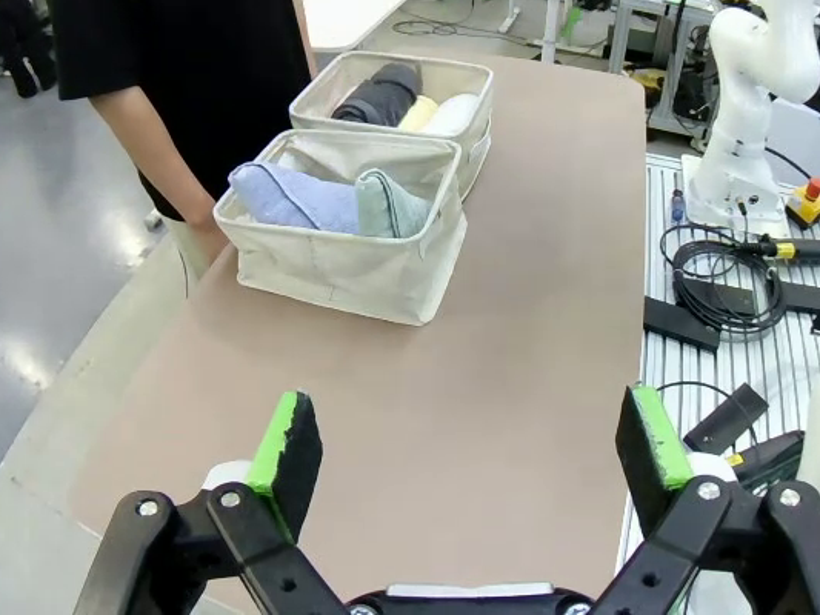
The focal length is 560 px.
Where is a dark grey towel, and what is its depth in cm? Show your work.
Location: (383, 99)
Edges: (364, 83), (401, 120)
Span in the image = √((401 - 364)² + (120 - 83)²) = 52 px
Physical span ≈ 8.3 cm
Distance from the camera = focal length · physical span / span in the image = 560 · 8.3 / 52 = 89.4 cm
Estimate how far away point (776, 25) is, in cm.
75.5
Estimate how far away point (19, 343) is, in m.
1.67
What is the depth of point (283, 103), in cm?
90.3
